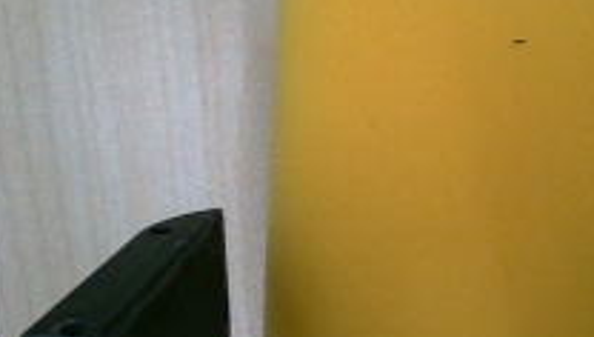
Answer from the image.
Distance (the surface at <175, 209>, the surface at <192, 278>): 63 mm.
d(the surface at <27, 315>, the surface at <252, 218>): 54 mm.
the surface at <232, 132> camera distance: 147 mm.
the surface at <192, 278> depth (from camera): 85 mm.
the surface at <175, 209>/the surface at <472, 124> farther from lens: The surface at <175, 209>.
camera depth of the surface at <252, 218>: 142 mm.
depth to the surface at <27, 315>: 147 mm.
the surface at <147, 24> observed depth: 156 mm.
